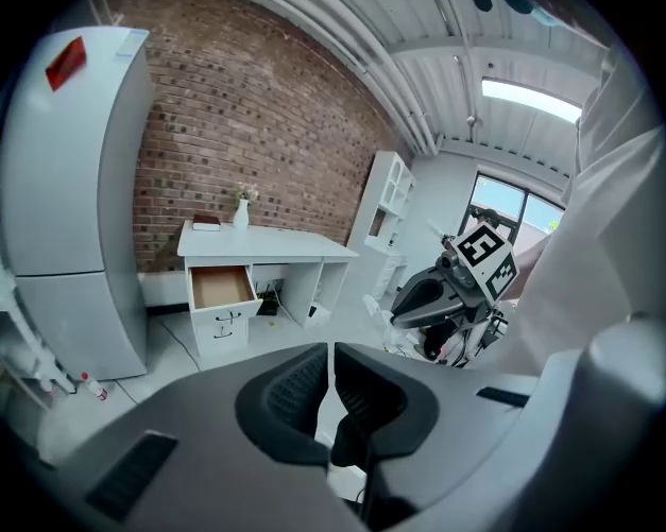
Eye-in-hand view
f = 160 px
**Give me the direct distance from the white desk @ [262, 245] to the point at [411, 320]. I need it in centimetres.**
103.5 centimetres.

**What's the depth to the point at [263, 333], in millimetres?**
1341 millimetres.

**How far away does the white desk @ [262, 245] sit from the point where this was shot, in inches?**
40.8 inches.

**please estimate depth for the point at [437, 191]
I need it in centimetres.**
292.4 centimetres.

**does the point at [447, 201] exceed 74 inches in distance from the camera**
Yes.

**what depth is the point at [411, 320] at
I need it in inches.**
8.4 inches.

